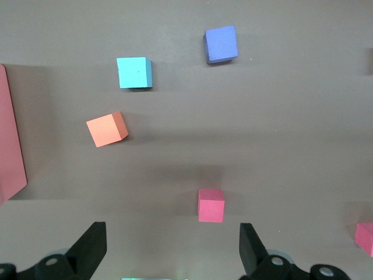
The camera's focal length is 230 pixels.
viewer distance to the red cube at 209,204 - 53 cm
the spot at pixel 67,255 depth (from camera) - 12 cm
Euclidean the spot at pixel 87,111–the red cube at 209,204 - 37 cm
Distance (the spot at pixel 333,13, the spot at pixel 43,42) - 64 cm
